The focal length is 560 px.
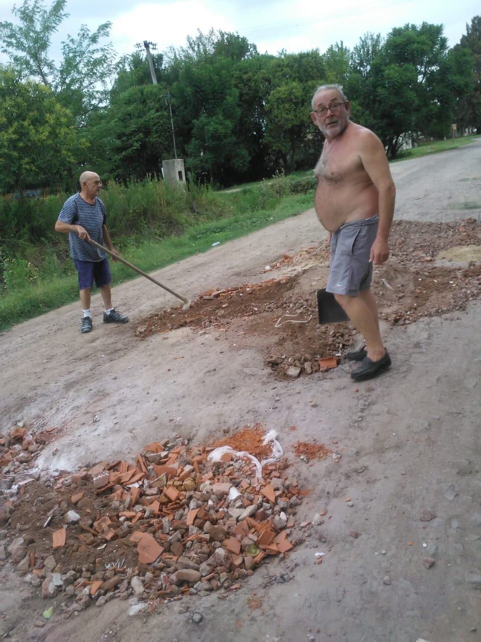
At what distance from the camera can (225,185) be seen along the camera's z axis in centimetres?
3173

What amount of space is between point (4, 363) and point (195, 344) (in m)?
2.29

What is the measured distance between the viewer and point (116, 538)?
3158 millimetres

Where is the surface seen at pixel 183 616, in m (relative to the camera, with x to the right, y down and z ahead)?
(-0.26, 1.32, 2.50)

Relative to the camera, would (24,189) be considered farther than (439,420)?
Yes

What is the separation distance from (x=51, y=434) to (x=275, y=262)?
15.7 ft

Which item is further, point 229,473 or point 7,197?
point 7,197

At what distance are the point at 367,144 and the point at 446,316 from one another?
1.92m

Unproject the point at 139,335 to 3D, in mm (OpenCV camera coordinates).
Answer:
(-1119, 164, 6176)

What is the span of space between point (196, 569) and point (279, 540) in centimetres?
44

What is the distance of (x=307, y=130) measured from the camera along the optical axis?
102 ft

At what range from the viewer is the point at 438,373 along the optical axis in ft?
12.5

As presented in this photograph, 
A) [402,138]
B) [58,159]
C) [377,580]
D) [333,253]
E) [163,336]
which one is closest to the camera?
[377,580]

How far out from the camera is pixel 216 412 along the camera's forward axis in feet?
13.2

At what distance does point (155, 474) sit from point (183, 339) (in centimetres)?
229

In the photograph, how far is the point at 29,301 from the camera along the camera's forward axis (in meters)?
8.57

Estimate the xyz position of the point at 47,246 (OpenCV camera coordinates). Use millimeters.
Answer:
(-4544, -1751, 13109)

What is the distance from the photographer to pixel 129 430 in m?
4.11

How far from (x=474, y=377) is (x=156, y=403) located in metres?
2.34

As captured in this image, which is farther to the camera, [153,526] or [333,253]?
[333,253]

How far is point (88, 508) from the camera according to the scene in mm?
3398

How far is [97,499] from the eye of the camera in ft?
11.3

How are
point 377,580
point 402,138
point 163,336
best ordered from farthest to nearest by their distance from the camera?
point 402,138 > point 163,336 > point 377,580
